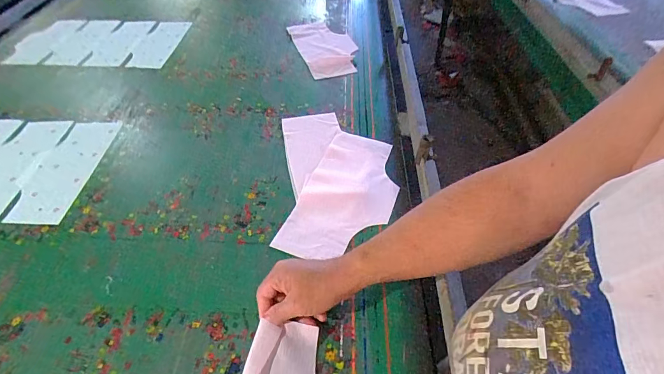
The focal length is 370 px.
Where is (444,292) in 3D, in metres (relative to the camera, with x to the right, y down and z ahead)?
(0.163, 0.153, 0.543)

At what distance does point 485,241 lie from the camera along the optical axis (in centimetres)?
43.2

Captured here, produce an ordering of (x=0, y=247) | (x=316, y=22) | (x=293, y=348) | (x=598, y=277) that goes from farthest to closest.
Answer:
(x=316, y=22), (x=0, y=247), (x=293, y=348), (x=598, y=277)

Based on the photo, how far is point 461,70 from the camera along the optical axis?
1623mm

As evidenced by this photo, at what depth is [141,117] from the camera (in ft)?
2.83

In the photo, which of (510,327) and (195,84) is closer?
(510,327)

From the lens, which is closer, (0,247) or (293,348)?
(293,348)

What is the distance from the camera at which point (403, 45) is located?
102.2 cm

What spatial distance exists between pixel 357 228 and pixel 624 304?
418mm

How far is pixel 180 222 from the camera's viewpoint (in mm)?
649

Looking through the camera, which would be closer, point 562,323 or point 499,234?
point 562,323

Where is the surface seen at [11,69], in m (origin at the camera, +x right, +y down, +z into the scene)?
(-0.885, -0.325, 1.036)

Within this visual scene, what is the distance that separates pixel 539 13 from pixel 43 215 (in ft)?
4.99

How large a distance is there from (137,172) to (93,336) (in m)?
0.32

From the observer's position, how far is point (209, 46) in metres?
1.08

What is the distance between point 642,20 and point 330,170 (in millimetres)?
1245

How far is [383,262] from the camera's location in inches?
18.34

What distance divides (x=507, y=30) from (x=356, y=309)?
4.104ft

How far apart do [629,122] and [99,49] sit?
1225 mm

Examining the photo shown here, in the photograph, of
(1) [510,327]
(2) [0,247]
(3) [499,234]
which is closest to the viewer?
(1) [510,327]

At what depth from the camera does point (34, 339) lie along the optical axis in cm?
51.2

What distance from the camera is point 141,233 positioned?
2.084ft

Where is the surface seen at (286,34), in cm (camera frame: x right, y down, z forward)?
(-13.8, -46.0, 113.3)
